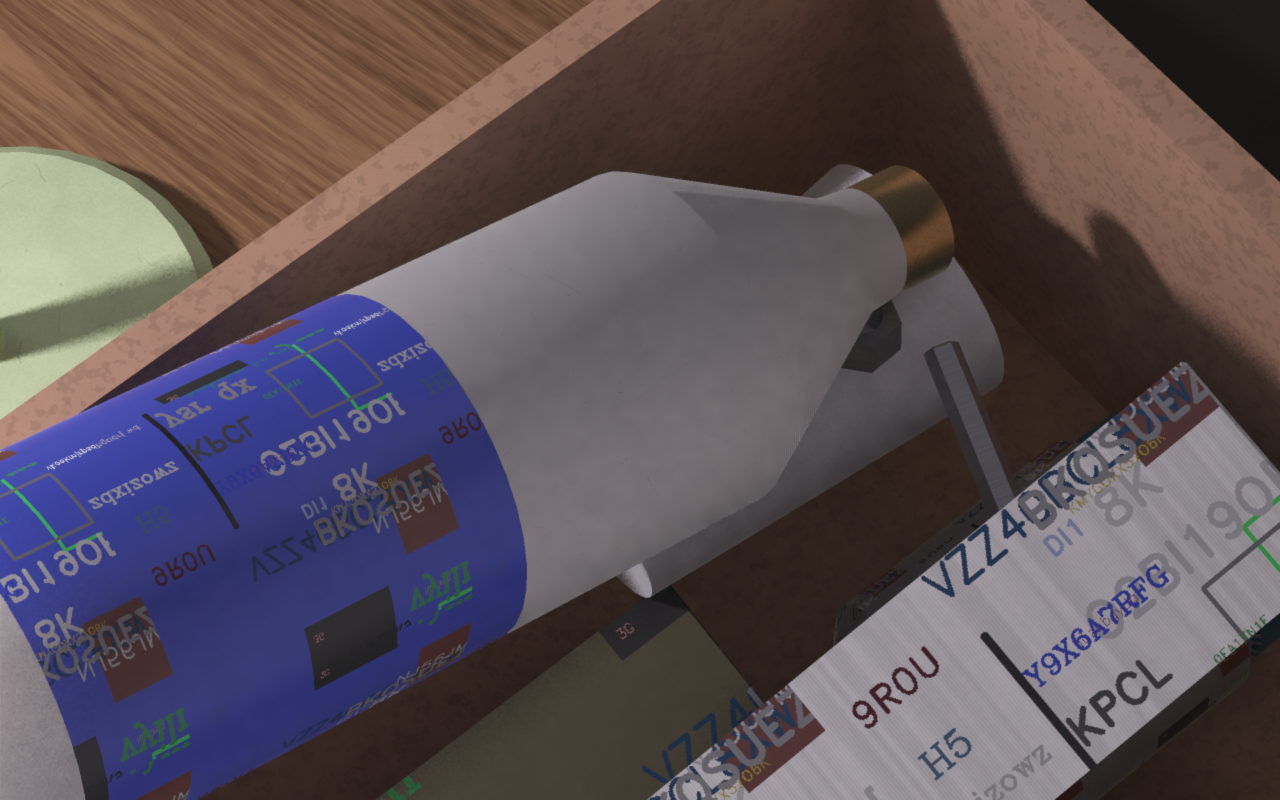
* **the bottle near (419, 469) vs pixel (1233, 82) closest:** The bottle near (419, 469).
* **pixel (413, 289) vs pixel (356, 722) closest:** Pixel (413, 289).
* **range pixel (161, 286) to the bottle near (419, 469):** 284 millimeters.
